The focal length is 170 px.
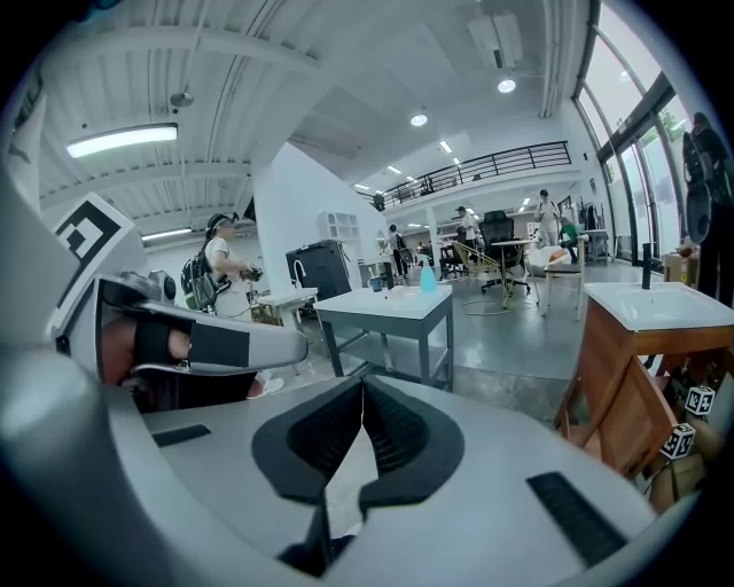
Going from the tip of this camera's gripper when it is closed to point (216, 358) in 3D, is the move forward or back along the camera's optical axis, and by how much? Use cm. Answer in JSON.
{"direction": "back", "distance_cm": 3.6}

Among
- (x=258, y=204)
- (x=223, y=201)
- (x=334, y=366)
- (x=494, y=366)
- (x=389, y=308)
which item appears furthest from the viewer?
(x=223, y=201)

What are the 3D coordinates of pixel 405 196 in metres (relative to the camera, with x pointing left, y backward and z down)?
(-1.592, -6.282, -3.750)

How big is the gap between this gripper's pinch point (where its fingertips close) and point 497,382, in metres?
1.081

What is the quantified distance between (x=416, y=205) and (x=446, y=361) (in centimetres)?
618.1

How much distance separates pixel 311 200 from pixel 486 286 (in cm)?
353.7

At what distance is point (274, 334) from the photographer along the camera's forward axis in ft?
0.320

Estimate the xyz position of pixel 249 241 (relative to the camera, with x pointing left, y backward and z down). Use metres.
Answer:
(3.354, -4.373, -1.440)

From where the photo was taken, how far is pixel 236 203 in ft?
9.136

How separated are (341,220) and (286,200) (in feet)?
4.267

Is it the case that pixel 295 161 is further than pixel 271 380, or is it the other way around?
pixel 295 161

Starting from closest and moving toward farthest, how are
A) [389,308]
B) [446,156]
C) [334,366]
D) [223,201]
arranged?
[389,308], [334,366], [223,201], [446,156]

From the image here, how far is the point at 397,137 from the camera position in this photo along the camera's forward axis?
487.3 centimetres

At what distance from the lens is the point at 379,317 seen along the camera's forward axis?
69.6cm

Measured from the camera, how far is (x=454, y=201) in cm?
499.1

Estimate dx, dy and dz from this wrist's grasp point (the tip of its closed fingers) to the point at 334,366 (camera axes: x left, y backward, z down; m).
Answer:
(0.198, -0.975, 0.446)

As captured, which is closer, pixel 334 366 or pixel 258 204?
pixel 334 366

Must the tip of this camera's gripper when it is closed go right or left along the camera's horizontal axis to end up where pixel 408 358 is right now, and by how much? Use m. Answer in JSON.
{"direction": "right", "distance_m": 0.244}

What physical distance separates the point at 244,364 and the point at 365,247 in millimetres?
4456

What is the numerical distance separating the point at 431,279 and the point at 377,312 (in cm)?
34.8

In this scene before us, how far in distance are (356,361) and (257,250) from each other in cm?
472.7

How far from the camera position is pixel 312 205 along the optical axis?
129.63 inches

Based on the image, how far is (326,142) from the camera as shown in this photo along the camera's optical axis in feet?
16.213

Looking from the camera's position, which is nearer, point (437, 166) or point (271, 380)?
point (271, 380)

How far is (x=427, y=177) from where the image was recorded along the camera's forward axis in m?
5.464

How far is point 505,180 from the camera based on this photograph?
3.776 metres

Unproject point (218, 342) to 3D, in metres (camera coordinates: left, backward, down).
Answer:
(0.078, -0.074, 0.027)
